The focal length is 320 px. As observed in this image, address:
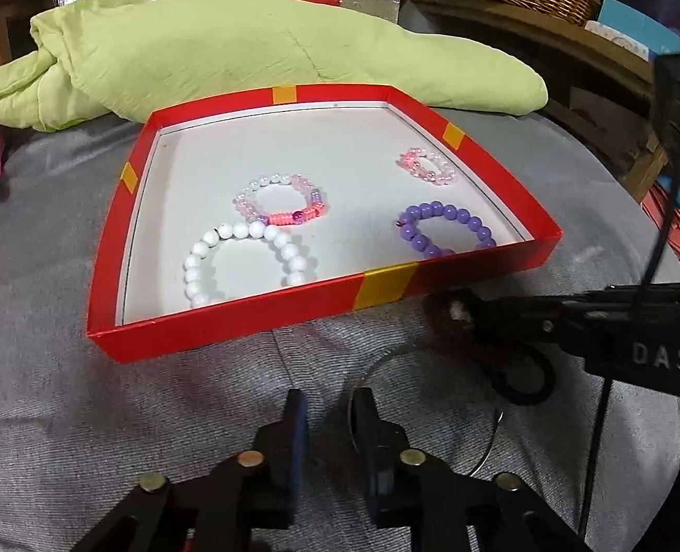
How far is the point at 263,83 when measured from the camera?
0.311m

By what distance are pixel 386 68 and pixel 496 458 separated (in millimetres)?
411

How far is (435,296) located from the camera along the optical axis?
0.161 meters

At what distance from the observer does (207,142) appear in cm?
25.5

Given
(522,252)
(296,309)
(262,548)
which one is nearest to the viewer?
(262,548)

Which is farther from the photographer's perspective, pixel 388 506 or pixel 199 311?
pixel 199 311

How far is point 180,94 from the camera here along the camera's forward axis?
0.928ft

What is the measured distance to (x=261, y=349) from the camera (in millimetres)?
135

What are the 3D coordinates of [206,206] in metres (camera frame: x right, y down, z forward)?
(-0.087, -0.048, 0.194)

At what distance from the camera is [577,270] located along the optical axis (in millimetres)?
191

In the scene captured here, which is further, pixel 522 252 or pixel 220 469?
pixel 522 252

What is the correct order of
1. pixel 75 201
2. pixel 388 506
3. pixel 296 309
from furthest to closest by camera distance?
pixel 75 201, pixel 296 309, pixel 388 506

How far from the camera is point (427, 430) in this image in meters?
0.116

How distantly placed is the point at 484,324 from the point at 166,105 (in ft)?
1.220

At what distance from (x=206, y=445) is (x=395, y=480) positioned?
7.8 centimetres

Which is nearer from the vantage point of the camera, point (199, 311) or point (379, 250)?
point (199, 311)

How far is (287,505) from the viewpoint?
0.058 metres

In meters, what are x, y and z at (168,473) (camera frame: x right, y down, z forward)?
(-0.067, 0.075, 0.093)

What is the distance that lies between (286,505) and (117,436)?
9.4cm

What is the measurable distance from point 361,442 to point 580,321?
85 millimetres

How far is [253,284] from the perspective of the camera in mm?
155

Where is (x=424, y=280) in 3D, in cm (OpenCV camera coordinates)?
(4.0, 0.2, 14.9)

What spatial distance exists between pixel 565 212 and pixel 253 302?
0.957 ft
